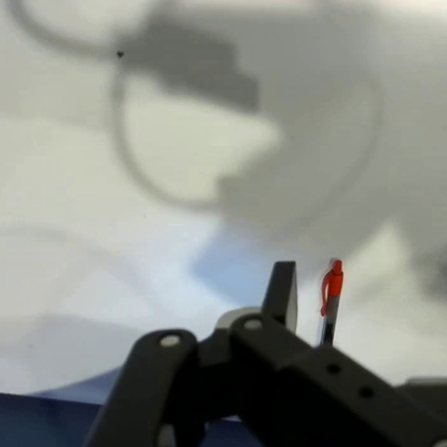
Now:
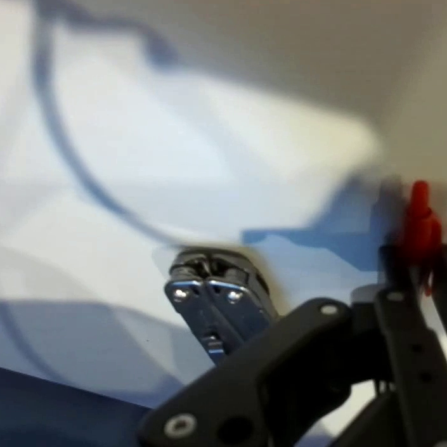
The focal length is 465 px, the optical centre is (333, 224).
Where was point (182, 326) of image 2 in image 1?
hidden
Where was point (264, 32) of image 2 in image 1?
[258, 227]
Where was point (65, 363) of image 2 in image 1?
hidden
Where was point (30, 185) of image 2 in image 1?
[163, 305]
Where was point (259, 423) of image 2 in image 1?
on the gripper
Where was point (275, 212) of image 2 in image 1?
hidden
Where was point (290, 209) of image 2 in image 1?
hidden
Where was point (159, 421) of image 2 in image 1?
on the gripper
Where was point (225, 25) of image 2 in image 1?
[243, 228]
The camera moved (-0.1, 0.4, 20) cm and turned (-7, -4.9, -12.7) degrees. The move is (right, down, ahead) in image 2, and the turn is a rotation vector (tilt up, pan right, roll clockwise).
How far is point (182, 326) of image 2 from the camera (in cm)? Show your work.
Match in image 1: hidden, so can't triangulate
Depth: about 20.0 cm
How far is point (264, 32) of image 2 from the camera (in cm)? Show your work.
Match in image 1: (258, 227)
Lens distortion: small
Corrected for the turn = (258, 227) rotated by (7, 4.9, 12.7) degrees = (305, 158)
Shift in y = 158 - 32 = 126 px
Pixels from centre = 158 - 224 = -66 px
Depth = (focal length * move down - pixels from centre * move ahead) / shift = (465 * 0.4 - (-66) * 20) / 126 = (186 - (-1320)) / 126 = 1506 / 126 = 12.0 cm
